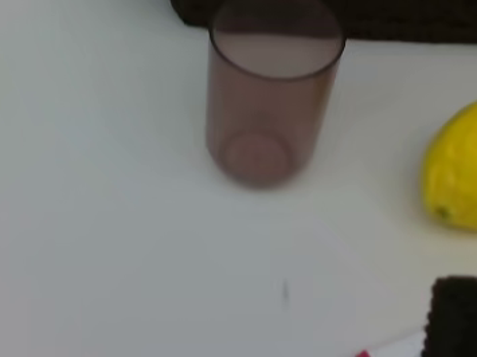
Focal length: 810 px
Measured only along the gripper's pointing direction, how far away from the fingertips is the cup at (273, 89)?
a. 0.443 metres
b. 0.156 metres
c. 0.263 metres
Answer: c
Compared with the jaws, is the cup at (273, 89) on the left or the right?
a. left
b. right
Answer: b
